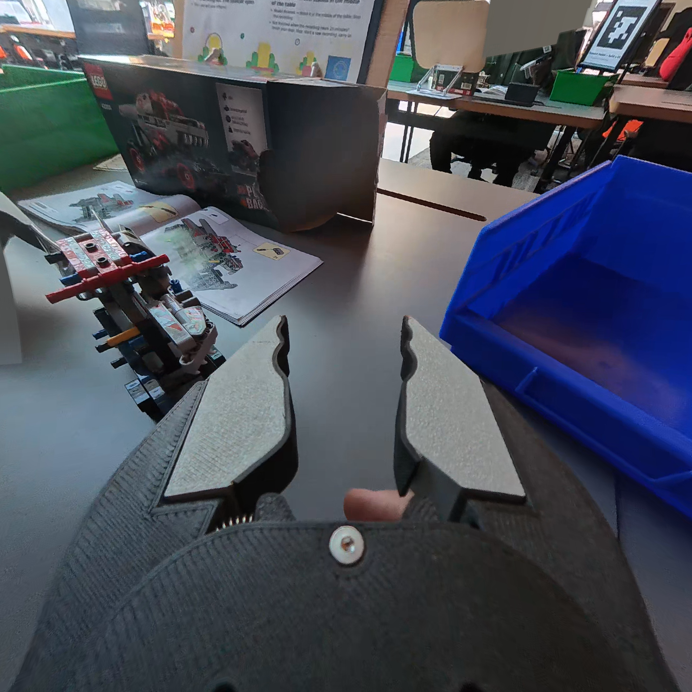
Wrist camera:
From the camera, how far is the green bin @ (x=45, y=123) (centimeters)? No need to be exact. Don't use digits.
forty-two centimetres

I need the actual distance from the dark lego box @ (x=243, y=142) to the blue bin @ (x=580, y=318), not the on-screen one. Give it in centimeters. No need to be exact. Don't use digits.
thirty-nine centimetres

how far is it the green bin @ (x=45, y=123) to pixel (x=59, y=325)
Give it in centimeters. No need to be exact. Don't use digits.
forty centimetres

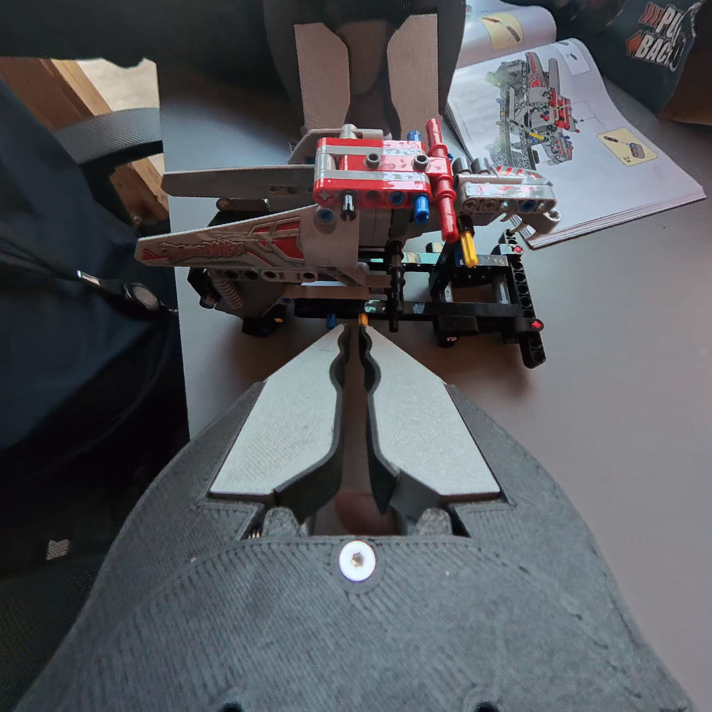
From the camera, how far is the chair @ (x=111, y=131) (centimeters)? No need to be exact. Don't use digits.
thirty-eight centimetres

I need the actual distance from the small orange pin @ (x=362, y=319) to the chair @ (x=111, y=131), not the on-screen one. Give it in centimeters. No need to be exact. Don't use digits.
forty-eight centimetres

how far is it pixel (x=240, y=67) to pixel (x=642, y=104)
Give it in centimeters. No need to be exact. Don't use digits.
thirty-four centimetres

